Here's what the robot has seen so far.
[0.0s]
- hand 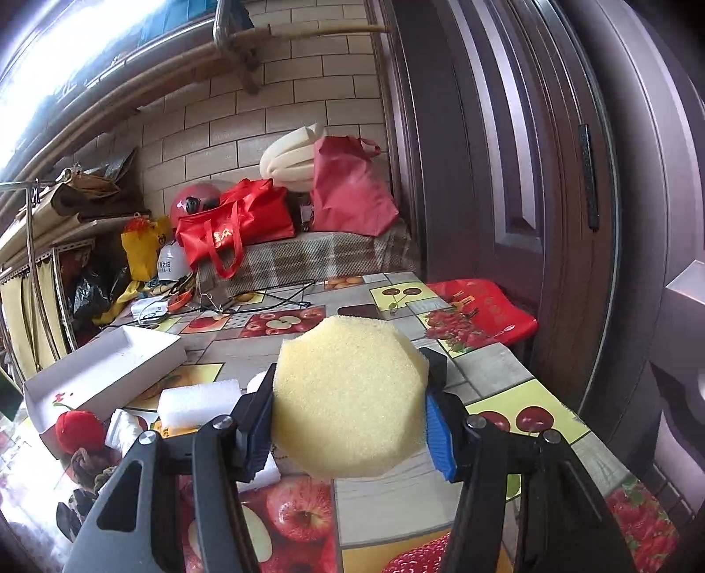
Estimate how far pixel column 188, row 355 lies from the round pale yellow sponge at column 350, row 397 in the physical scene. 41.5 centimeters
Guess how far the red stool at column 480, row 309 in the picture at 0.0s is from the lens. 66.5 centimeters
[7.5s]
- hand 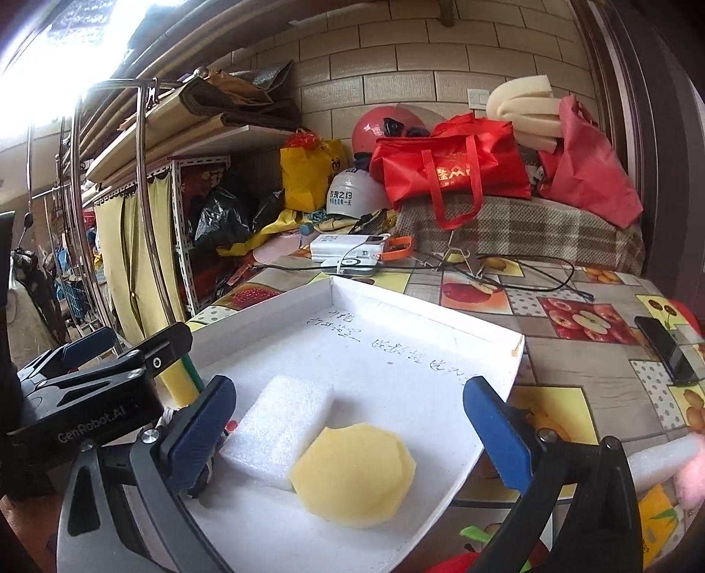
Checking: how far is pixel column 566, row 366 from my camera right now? 20.9 centimeters
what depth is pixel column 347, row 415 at 19.3 centimeters
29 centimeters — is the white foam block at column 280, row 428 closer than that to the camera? yes
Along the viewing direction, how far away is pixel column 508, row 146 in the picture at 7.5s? 50.5 centimeters
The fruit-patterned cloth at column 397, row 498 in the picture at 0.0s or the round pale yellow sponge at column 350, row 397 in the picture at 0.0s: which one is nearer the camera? the round pale yellow sponge
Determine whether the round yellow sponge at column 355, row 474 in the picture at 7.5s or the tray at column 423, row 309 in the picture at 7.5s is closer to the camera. the round yellow sponge
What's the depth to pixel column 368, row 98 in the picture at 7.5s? 82.7 centimeters
